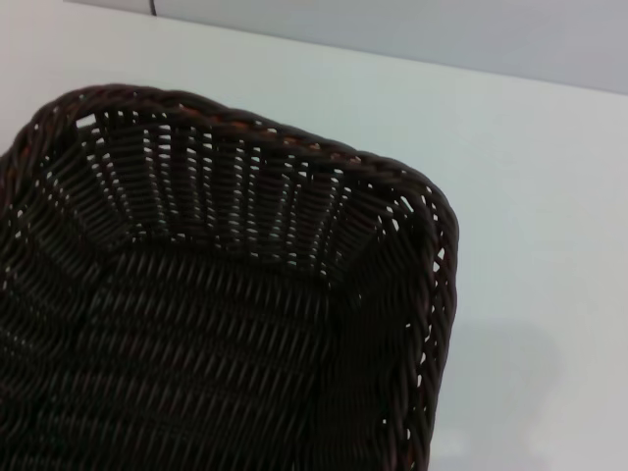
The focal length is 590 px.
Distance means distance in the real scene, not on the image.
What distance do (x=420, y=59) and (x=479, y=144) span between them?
98mm

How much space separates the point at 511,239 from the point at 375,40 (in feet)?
0.660

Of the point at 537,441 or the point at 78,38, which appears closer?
the point at 537,441

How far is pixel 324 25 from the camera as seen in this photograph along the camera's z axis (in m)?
0.484

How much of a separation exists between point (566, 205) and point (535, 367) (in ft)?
0.440

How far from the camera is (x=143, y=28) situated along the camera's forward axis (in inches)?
19.41

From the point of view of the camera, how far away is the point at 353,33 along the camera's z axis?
492 millimetres

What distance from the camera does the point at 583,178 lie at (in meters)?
0.465

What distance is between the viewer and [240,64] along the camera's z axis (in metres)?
0.494

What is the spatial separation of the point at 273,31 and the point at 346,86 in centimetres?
7.8

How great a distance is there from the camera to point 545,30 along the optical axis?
0.462 m

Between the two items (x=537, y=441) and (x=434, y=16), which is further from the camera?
(x=434, y=16)

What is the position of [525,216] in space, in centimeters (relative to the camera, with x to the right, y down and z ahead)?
(15.2, -1.5, 44.5)

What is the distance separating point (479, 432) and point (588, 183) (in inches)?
8.56

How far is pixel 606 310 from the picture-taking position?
0.408 m

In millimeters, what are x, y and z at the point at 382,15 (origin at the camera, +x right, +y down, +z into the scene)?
(48, -172, 463)

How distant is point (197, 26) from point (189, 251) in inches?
8.31

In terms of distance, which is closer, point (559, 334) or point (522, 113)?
point (559, 334)

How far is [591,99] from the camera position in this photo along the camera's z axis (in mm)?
510

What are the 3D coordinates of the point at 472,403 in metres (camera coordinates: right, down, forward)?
(0.094, 0.104, 0.371)

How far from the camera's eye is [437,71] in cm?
51.7
